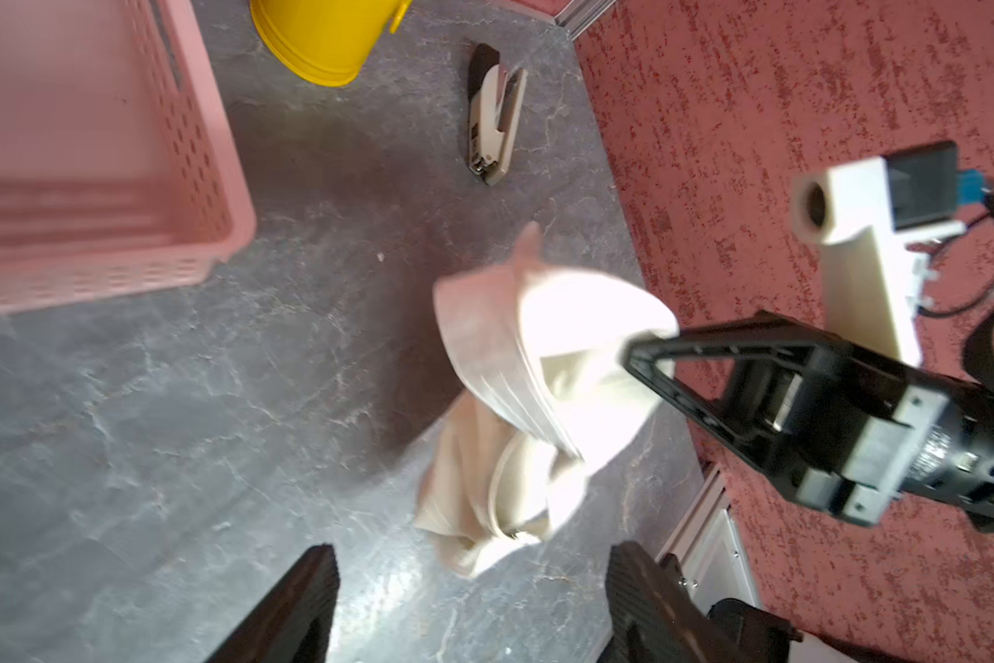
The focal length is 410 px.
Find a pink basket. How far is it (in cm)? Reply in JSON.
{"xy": [75, 193], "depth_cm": 23.1}
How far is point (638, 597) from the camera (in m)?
0.080
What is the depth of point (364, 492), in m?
0.308
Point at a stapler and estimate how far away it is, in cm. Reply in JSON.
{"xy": [494, 90], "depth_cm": 45.3}
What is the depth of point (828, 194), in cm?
17.6
